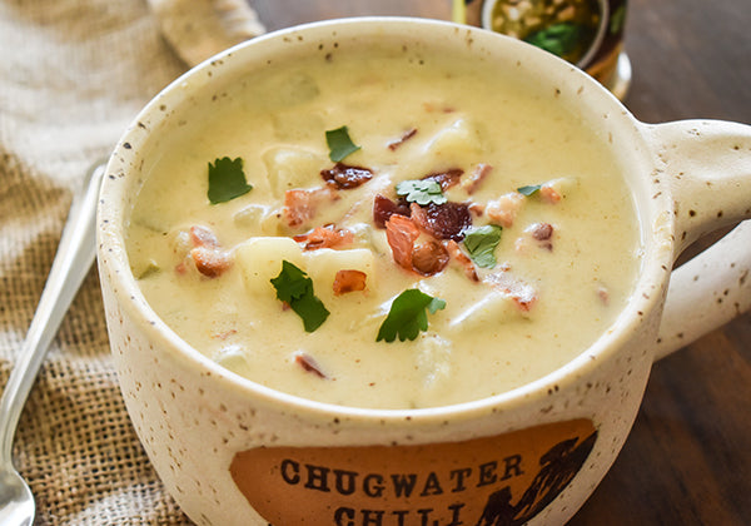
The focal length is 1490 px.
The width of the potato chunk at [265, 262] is 13 mm.
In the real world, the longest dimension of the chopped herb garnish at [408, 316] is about 14 mm.
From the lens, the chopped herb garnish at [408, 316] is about 303 mm away.
